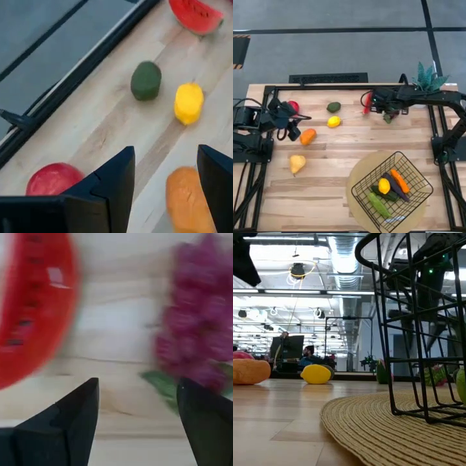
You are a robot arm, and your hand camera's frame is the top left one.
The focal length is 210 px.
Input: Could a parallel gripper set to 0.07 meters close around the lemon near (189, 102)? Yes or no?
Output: yes
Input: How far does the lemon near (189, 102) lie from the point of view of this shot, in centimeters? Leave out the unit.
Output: 32.3
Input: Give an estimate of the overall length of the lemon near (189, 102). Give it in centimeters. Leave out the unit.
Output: 6.8
